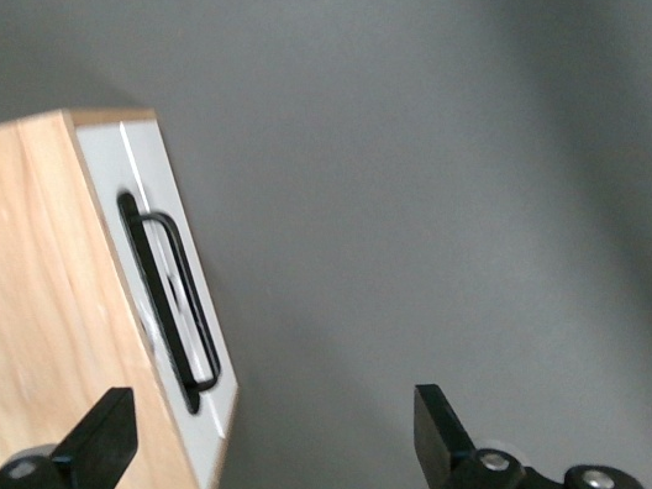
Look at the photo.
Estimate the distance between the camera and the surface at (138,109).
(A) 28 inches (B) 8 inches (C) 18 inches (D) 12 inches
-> C
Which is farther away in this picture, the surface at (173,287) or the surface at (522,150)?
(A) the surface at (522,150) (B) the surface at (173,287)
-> A
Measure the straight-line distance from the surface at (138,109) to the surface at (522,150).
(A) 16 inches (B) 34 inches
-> A
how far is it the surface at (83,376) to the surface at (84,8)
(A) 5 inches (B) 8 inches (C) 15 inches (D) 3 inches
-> C
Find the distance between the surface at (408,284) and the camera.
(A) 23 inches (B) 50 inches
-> A
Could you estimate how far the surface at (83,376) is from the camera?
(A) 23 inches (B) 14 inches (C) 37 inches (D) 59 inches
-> B
